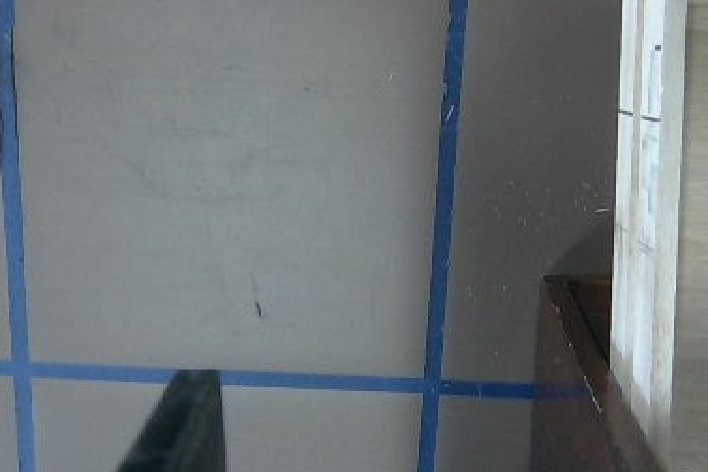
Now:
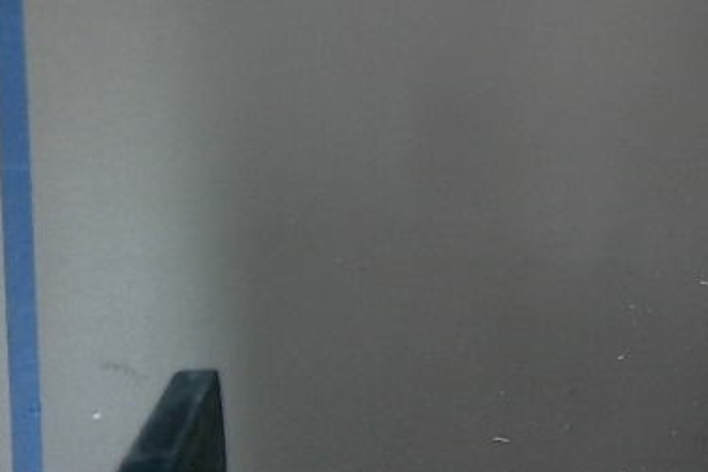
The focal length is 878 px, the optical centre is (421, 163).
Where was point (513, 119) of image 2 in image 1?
out of view
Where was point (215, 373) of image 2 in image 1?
on the gripper
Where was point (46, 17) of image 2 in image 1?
out of view
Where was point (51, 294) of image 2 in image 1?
out of view
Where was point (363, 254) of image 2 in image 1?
out of view
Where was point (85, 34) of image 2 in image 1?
out of view
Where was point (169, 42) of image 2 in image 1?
out of view
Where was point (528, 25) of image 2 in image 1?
out of view
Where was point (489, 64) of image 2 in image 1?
out of view
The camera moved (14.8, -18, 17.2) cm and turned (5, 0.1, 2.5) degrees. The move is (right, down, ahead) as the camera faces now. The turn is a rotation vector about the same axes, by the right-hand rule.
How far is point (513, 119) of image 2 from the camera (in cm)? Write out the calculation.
Match in image 1: out of view, so can't triangulate
Estimated depth: about 28.1 cm
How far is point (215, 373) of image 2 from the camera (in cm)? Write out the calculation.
Match in image 1: it moves with the camera, so can't triangulate
Estimated depth: about 14.3 cm
